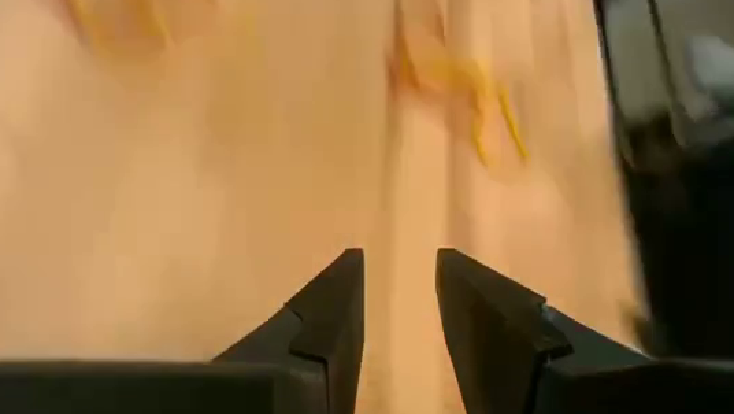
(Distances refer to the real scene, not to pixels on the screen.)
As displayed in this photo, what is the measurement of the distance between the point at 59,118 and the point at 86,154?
0.85 inches

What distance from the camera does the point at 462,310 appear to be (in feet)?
0.285

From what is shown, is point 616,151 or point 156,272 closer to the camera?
point 156,272

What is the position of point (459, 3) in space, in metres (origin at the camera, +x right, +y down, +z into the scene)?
(0.077, -0.169, 0.367)

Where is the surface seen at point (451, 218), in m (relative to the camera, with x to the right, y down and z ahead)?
(0.055, 0.008, 0.293)

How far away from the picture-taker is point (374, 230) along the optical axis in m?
0.265

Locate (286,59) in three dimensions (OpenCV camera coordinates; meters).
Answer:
(-0.050, -0.092, 0.275)

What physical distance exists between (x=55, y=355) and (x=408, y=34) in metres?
0.289

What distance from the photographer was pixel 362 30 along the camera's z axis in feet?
1.017

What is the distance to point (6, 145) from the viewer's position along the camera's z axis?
0.195 m

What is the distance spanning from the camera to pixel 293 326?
0.067m

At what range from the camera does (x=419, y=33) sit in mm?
334

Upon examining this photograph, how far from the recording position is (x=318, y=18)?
0.973ft

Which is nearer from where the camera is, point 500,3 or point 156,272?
point 156,272

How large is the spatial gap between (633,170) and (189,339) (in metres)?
0.372

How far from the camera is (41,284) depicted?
0.608 ft

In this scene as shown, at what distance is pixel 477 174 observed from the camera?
0.315m

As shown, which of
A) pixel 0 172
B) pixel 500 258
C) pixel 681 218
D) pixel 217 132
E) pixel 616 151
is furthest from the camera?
pixel 616 151

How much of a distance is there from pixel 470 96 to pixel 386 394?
0.219 meters

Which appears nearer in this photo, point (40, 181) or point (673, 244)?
point (40, 181)

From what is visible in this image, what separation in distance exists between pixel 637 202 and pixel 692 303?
91 mm

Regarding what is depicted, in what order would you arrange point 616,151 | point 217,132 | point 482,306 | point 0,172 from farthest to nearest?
point 616,151, point 217,132, point 0,172, point 482,306

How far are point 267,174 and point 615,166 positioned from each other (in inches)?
12.19
